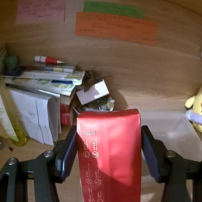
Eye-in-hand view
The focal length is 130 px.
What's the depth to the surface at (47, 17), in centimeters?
26.1 cm.
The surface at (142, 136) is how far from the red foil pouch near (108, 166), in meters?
Looks like 0.035 m.
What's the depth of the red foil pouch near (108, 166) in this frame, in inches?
I'd estimate 3.5 in.
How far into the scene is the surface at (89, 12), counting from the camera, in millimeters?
Estimated at 261 mm.
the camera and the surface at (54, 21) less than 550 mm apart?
yes
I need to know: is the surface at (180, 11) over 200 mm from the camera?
yes
